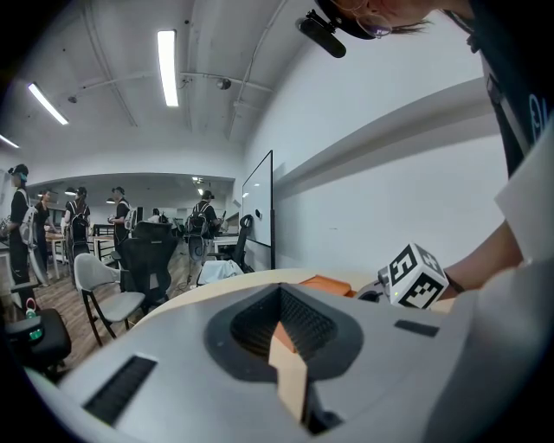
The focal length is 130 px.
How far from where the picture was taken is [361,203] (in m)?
0.69

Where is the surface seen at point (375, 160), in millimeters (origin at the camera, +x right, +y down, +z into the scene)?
(549, -344, 598)

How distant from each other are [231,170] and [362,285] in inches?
119.00

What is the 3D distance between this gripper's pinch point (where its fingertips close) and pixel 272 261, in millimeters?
982

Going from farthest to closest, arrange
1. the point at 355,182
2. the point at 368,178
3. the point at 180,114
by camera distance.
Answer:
1. the point at 180,114
2. the point at 355,182
3. the point at 368,178

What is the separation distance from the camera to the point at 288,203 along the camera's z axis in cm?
140.9

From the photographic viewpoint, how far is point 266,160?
1.24m

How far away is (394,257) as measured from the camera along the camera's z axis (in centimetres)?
51.4

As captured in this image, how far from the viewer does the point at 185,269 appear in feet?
7.61

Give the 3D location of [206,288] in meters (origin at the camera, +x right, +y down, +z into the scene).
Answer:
(-0.285, 0.269, 0.450)

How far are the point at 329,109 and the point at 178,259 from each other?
13.594 feet

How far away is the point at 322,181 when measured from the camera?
97.4 centimetres

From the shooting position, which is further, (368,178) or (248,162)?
(248,162)

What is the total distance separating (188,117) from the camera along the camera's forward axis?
1938 mm

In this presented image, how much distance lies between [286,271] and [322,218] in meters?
0.50

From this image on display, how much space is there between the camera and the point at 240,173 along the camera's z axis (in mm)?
2829

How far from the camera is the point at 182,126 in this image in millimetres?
2144

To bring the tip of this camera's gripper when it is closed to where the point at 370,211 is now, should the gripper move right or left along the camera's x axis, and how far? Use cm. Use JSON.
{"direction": "right", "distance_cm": 50.9}

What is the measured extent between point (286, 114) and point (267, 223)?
3.781 ft

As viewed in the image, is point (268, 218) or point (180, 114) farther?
point (180, 114)

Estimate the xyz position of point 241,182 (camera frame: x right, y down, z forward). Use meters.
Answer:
(-0.836, -0.873, 2.838)

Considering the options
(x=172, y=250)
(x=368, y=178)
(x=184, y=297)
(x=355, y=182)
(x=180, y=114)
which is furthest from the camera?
(x=180, y=114)

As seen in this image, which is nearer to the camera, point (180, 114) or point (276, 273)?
point (276, 273)

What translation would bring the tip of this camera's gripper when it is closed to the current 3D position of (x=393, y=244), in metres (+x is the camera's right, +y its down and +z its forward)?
(0.568, 0.062, 0.413)

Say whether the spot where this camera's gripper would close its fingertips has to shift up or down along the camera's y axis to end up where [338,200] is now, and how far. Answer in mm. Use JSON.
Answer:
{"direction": "up", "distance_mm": 199}

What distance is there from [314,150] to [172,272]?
9.992ft

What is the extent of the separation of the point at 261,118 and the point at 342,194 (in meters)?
1.98
